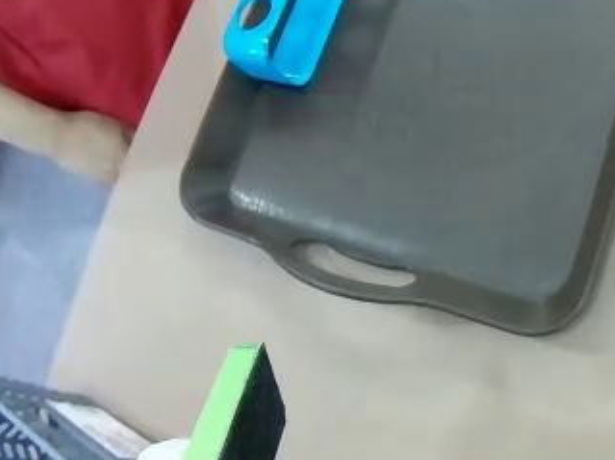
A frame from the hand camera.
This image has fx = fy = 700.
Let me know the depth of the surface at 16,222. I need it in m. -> 2.104 metres
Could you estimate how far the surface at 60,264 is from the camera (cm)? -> 194.4 centimetres
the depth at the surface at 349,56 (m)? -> 0.469 metres
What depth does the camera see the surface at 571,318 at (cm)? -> 33.3 centimetres
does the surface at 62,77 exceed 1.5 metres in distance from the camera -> No
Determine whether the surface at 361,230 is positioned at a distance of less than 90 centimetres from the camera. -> Yes
